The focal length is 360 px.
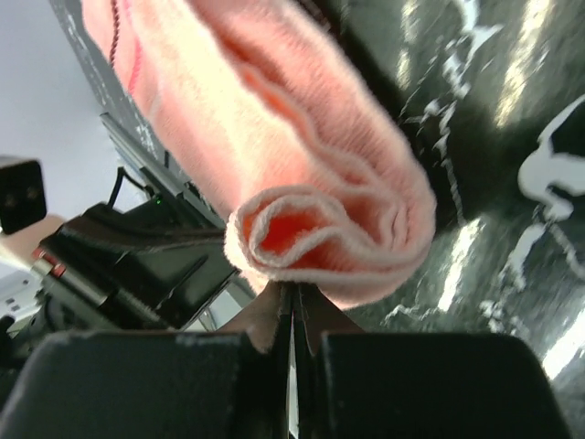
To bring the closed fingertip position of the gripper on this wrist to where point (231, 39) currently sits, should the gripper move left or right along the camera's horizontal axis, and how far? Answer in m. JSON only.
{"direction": "left", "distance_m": 0.024}

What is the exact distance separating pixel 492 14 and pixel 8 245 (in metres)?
0.270

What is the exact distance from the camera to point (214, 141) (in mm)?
198

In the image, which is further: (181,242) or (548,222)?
(181,242)

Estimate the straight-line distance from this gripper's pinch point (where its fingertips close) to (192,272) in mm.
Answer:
109

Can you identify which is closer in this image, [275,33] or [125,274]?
[275,33]

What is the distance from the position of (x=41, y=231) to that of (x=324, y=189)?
0.699 ft

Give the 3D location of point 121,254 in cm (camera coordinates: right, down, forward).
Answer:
(-11.2, 2.0, 22.7)

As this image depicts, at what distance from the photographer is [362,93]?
0.118 meters

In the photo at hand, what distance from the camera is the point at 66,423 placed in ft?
0.097

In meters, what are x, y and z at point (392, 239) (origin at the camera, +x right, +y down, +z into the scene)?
(0.033, 0.005, 0.122)

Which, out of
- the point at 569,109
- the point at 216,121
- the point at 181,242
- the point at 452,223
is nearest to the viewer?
the point at 569,109

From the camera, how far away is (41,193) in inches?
9.54

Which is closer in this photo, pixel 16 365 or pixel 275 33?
pixel 275 33

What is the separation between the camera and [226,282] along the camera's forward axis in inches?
9.46

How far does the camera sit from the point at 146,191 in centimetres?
53.5

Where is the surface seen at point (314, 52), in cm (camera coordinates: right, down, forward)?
(0.6, -5.9, 12.3)

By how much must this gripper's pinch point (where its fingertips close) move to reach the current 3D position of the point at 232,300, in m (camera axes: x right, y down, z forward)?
(-0.084, 0.085, 0.336)

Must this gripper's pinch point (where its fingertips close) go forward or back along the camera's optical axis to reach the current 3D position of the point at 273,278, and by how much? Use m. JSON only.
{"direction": "back", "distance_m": 0.036}

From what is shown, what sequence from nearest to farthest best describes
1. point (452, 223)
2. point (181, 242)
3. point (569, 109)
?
point (569, 109) → point (452, 223) → point (181, 242)

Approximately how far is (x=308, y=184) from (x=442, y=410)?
10.6 cm

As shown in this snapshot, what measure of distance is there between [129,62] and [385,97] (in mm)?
202

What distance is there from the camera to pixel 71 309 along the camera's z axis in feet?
0.744

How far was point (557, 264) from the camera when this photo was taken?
0.100 metres

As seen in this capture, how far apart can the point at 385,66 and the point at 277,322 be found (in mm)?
85

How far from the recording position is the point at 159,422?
30 millimetres

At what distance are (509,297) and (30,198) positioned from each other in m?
0.274
